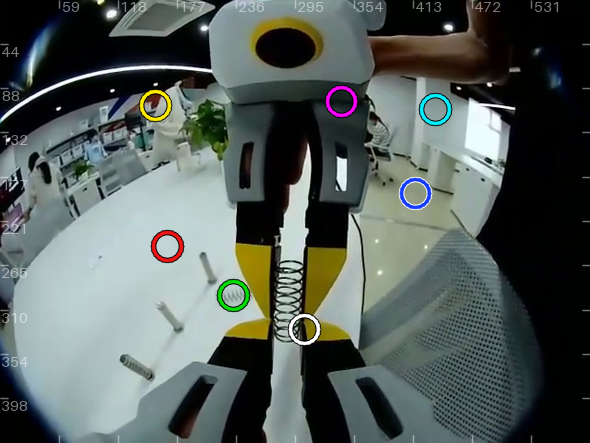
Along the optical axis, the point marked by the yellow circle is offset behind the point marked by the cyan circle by 86.5 centimeters.
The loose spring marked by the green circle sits 26.8 centimeters from the camera.
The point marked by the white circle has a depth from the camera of 9.5 centimeters.
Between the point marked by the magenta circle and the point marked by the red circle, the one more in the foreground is the point marked by the magenta circle.
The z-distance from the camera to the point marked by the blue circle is 277.7 centimeters.
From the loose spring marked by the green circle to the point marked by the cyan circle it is 513.9 centimeters.
